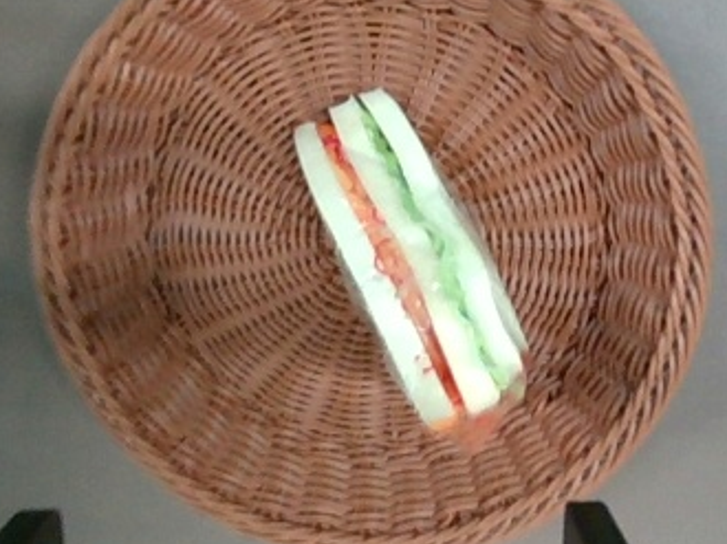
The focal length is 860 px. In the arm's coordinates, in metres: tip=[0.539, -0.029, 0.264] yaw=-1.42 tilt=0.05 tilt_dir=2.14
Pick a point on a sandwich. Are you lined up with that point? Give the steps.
Sandwich: at (410, 260)
Where the gripper would land: (413, 298)
Offset right in the image ≈ -0.002 m
Offset up in the image ≈ 0.011 m
Image right, in the arm's axes = (cos(yaw), sin(yaw)) = (cos(-1.42), sin(-1.42)) = (0.150, -0.989)
Image up, in the arm's axes = (-sin(yaw), cos(yaw)) = (0.989, 0.150)
Move = offset right · image right + offset up · image up = -0.002 · (0.150, -0.989) + 0.011 · (0.989, 0.150) = (0.011, 0.004) m
Goal = tip + move = (0.539, -0.029) + (0.011, 0.004) = (0.550, -0.025) m
Distance to move = √(0.011² + 0.004²) = 0.012 m
Lined up (within 0.02 m)? 0.012 < 0.02, so yes
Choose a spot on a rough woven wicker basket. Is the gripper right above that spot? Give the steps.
Rough woven wicker basket: at (230, 245)
Where the gripper would land: (413, 298)
Offset right in the image ≈ -0.093 m
Offset up in the image ≈ 0.002 m
Image right, in the arm's axes = (cos(yaw), sin(yaw)) = (cos(-1.42), sin(-1.42)) = (0.150, -0.989)
Image up, in the arm's axes = (-sin(yaw), cos(yaw)) = (0.989, 0.150)
Move = offset right · image right + offset up · image up = -0.093 · (0.150, -0.989) + 0.002 · (0.989, 0.150) = (-0.012, 0.092) m
Goal = tip + move = (0.539, -0.029) + (-0.012, 0.092) = (0.527, 0.063) m
Distance to move = √((-0.012)² + 0.092²) = 0.093 m
Lined up (within 0.02 m)? 0.093 ≥ 0.02, so no
